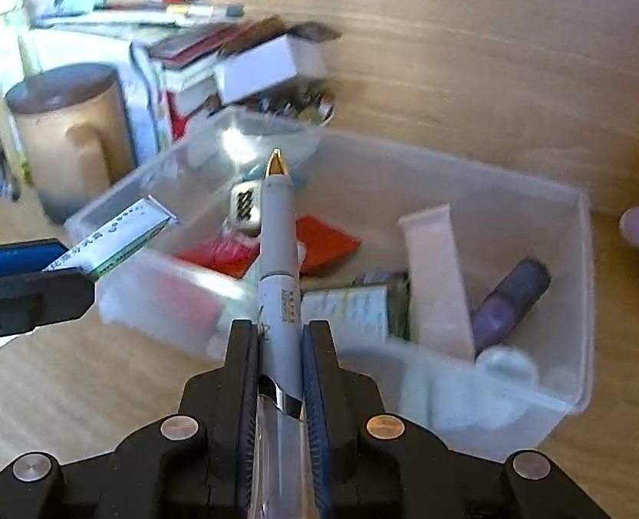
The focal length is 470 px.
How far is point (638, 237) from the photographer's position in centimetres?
25.2

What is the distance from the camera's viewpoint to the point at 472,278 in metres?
0.311

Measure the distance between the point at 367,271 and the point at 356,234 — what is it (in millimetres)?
37

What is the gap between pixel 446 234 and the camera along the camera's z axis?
28.3 cm

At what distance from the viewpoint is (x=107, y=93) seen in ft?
0.988

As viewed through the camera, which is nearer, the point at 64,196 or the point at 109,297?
the point at 109,297

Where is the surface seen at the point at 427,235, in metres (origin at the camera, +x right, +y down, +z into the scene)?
(0.067, -0.014, 0.286)

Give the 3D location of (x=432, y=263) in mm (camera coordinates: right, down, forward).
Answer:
(66, 3, 272)

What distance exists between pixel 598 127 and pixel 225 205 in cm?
31.0

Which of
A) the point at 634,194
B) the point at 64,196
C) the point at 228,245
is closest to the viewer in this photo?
the point at 228,245

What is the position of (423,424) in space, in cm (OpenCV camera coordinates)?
(4.8, 7.6, 20.4)

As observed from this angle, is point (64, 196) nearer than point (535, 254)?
No

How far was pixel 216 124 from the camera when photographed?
31.7 centimetres

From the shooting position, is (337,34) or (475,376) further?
(337,34)

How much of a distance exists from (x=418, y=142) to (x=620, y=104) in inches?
7.30

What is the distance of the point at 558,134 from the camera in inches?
13.77

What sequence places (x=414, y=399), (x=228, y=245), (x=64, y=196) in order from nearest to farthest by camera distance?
(x=414, y=399) < (x=228, y=245) < (x=64, y=196)

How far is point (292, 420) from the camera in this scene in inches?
4.25

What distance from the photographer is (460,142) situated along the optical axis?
39.2 centimetres

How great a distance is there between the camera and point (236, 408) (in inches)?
3.41

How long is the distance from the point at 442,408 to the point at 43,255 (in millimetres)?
169

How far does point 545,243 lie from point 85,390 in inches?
11.59

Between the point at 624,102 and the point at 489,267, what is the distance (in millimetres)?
181
